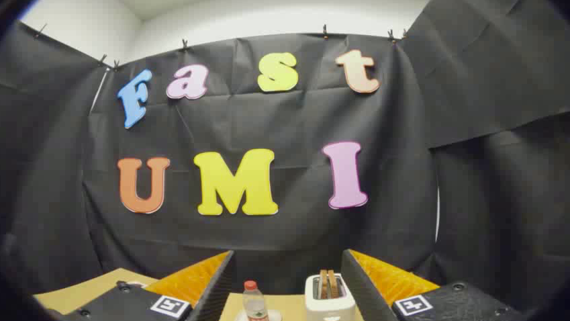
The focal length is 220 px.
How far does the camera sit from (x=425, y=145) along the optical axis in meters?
0.781

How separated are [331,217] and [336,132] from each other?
401 mm

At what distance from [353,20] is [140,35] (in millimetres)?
1861

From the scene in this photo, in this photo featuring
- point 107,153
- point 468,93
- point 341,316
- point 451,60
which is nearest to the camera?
point 341,316

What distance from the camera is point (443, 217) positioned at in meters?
0.668

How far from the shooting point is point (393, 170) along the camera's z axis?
2.677 feet

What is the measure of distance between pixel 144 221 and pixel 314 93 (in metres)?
1.059

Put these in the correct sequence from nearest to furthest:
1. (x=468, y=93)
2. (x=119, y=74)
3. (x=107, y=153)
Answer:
(x=468, y=93) < (x=107, y=153) < (x=119, y=74)

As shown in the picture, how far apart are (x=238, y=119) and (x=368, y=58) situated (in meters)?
0.758

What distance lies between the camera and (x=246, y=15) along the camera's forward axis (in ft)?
3.906

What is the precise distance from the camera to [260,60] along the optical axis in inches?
38.72

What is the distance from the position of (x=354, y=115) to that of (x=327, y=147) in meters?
0.206

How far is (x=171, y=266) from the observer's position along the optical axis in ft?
2.581

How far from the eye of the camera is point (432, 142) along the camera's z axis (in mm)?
759

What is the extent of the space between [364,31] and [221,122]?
107.3cm

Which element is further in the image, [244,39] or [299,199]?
[244,39]

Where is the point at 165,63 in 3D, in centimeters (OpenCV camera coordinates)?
(-71.3, -65.3, 101.0)

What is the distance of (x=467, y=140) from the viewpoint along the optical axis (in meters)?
0.544

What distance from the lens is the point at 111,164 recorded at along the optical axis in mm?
874

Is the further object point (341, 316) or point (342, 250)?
point (342, 250)

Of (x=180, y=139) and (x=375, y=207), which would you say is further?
(x=180, y=139)

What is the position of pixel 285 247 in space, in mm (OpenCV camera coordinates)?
(1, 397, 799)

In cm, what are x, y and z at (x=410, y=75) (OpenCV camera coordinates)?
(61.8, -48.2, 85.9)
